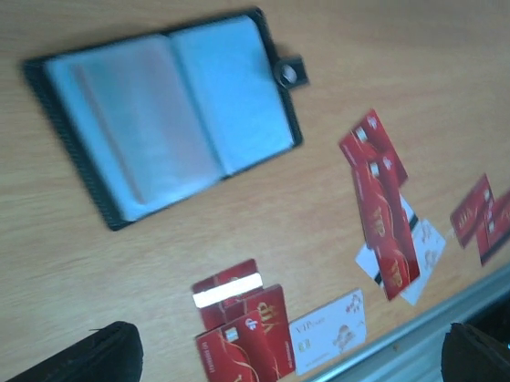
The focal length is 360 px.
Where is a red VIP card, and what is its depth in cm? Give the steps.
Position in the image: (234, 350)
Endpoints: (208, 378), (264, 360)
Size in the image = √((264 − 208)² + (378 − 360)²) = 59 px
Actual size ≈ 4.8 cm
Distance from the camera = focal length × actual size ÷ size in the image = 360 × 4.8 ÷ 59 = 29.3 cm
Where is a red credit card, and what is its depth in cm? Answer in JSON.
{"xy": [268, 301], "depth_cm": 29.5}
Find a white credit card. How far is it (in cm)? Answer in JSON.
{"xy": [331, 330], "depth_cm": 33.8}
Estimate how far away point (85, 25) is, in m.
0.20
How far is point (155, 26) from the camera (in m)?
0.22
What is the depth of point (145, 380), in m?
0.25
